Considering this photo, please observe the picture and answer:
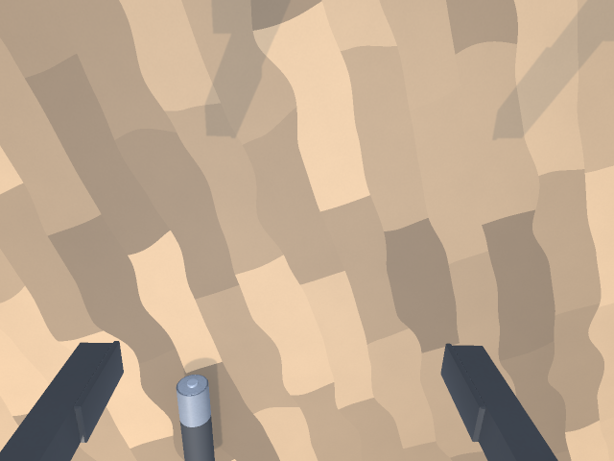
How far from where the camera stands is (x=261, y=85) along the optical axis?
16.2 cm

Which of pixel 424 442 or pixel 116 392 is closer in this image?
pixel 116 392

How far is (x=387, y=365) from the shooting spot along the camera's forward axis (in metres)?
0.21

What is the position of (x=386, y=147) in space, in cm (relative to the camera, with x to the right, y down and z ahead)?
(3.1, -3.2, 17.4)

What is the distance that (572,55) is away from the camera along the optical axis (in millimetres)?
164

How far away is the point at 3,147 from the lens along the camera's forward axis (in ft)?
0.54

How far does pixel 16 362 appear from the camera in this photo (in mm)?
202

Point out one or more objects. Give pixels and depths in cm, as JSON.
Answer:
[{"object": "battery", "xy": [196, 418], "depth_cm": 20.2}]

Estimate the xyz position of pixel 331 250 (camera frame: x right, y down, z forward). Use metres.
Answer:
(0.010, 0.008, 0.189)

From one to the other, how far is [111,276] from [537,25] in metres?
0.19

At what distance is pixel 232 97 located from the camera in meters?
0.16

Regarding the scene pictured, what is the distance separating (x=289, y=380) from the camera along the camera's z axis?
21.5 cm

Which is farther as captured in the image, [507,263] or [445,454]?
[445,454]

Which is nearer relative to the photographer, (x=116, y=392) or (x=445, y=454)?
(x=116, y=392)

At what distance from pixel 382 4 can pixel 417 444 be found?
0.685ft

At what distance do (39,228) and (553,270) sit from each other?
217 mm

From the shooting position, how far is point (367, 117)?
0.17 metres
